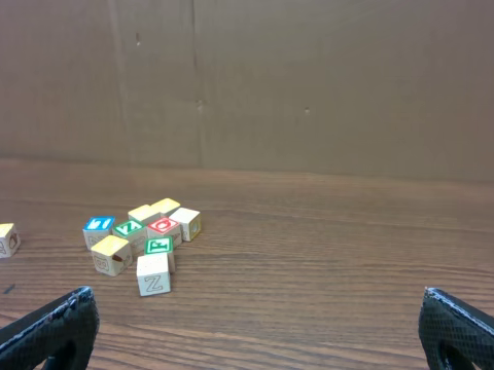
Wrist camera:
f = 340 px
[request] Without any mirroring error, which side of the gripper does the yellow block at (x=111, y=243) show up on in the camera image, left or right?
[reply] left
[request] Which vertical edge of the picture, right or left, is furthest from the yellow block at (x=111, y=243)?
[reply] right
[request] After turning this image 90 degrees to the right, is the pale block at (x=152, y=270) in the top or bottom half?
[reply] top
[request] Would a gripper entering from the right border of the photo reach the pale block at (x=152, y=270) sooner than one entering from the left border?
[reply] no
